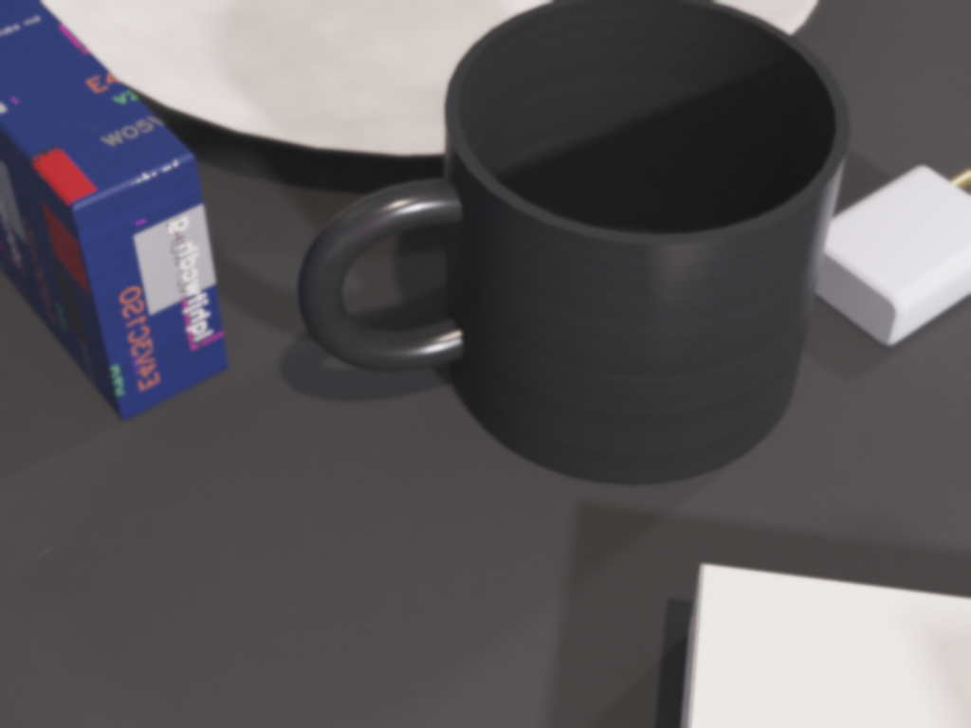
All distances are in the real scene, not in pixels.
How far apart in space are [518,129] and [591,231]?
0.259 ft

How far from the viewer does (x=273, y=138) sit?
467mm

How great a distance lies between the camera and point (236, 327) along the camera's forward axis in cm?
41.5

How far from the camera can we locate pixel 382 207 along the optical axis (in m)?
0.346

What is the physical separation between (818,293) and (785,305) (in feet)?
0.232

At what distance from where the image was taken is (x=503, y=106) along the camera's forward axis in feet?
1.277

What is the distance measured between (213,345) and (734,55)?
143 millimetres

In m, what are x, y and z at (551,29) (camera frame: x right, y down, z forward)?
(0.015, -0.079, 0.384)

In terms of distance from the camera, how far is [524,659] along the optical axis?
0.349 m

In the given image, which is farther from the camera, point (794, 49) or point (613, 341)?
point (794, 49)

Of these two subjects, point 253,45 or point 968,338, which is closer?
point 968,338

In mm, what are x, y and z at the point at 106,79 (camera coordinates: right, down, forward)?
(-86, -65, 372)

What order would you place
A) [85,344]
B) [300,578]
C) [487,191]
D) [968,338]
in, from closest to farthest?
[487,191] < [300,578] < [85,344] < [968,338]

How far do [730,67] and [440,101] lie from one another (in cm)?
10.5

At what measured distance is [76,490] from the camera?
0.379 meters

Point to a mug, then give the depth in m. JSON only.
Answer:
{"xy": [602, 305], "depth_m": 0.340}

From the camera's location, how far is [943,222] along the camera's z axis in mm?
419

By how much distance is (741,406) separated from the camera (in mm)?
371
